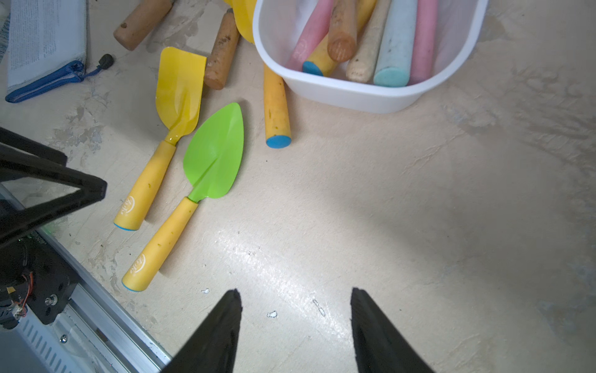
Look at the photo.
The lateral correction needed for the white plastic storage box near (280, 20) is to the left.
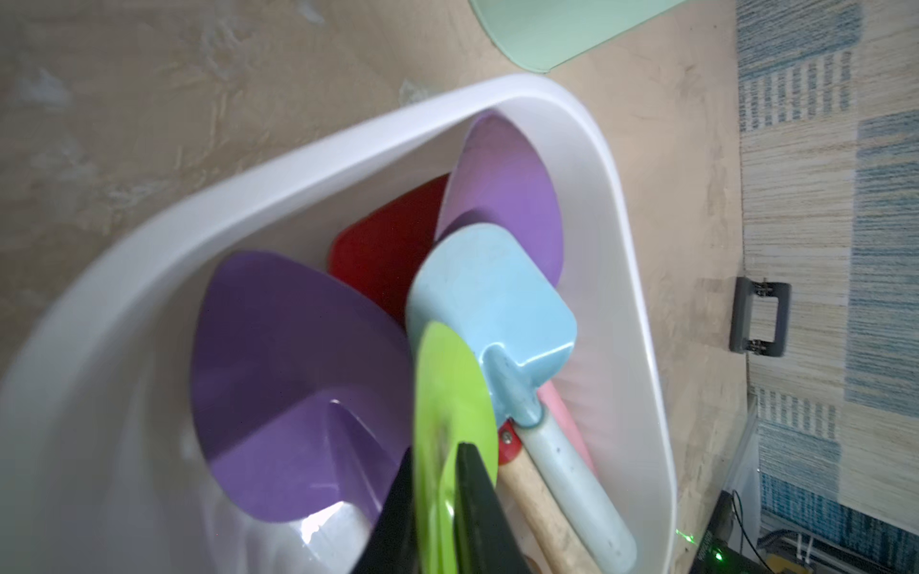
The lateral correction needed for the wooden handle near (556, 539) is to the right.
